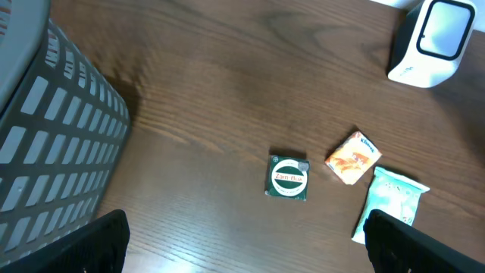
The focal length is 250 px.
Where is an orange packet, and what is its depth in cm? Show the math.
Pixel: (356, 155)
Endpoints: (337, 175), (370, 141)
Apparent size = √((370 − 337)² + (175 − 141)²) = 47 px
True size ≈ 7.6 cm
Distance from the camera = focal length × true size ÷ apparent size = 250 × 7.6 ÷ 47 = 40.4 cm
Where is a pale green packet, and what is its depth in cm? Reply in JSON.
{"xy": [395, 190], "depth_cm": 39.0}
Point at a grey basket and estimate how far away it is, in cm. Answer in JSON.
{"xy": [64, 118], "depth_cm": 20.6}
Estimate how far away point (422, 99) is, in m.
0.445
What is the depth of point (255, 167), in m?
0.409
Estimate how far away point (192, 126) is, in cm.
41.3
